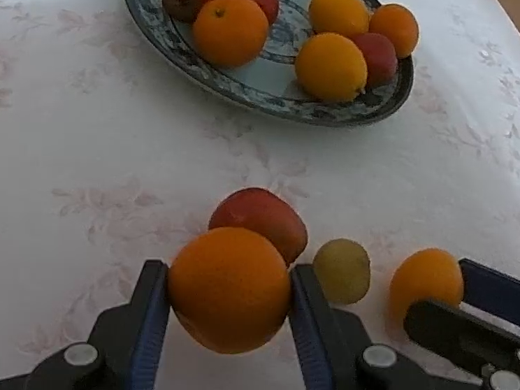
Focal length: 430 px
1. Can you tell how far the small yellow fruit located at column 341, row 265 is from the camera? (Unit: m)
The estimated depth of the small yellow fruit located at column 341, row 265 from the camera is 0.149 metres.
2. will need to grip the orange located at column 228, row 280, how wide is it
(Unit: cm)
The orange located at column 228, row 280 is roughly 3.1 centimetres across.
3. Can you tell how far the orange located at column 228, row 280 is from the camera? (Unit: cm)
From the viewpoint of this photo, the orange located at column 228, row 280 is 10.3 centimetres away.
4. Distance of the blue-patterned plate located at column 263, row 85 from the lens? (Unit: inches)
Along the camera's viewing axis, the blue-patterned plate located at column 263, row 85 is 8.2 inches out.
